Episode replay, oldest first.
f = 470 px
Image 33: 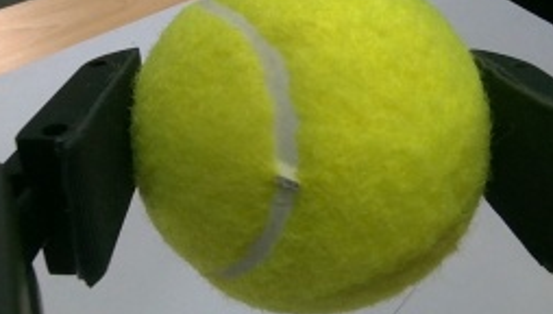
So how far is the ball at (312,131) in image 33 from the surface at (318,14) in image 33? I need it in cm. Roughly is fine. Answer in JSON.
{"result_cm": 2}
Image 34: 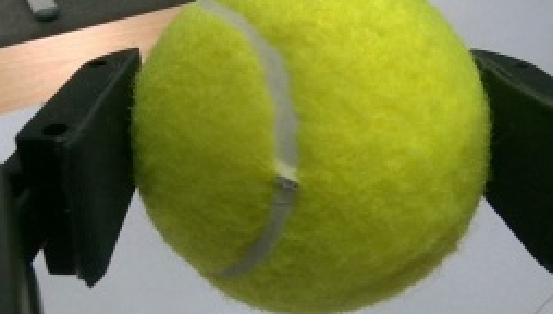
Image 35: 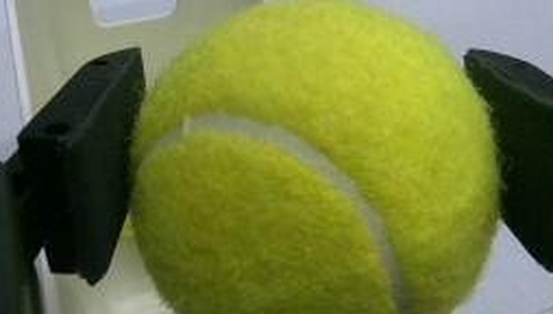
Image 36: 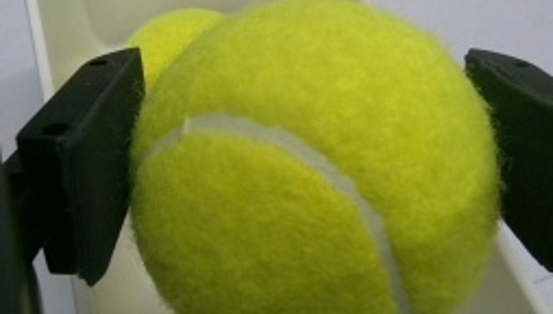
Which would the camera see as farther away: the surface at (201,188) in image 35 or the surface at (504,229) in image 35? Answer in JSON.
{"result": "surface at (504,229) in image 35"}
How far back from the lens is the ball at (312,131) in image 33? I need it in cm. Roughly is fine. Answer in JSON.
{"result_cm": 7}
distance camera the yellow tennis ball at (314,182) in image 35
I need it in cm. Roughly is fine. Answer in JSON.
{"result_cm": 7}
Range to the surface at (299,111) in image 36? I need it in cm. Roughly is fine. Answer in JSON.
{"result_cm": 7}
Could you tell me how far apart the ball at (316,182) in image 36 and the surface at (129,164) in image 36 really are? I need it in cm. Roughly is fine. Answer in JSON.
{"result_cm": 4}
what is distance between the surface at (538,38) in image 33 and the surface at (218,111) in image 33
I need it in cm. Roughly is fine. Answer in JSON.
{"result_cm": 53}
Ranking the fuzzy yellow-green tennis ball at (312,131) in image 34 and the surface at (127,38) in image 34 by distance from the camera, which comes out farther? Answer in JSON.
{"result": "surface at (127,38) in image 34"}
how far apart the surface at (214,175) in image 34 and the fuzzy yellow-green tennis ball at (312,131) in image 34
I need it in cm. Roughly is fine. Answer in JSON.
{"result_cm": 2}
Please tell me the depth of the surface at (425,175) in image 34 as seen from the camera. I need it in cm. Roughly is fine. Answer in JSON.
{"result_cm": 8}
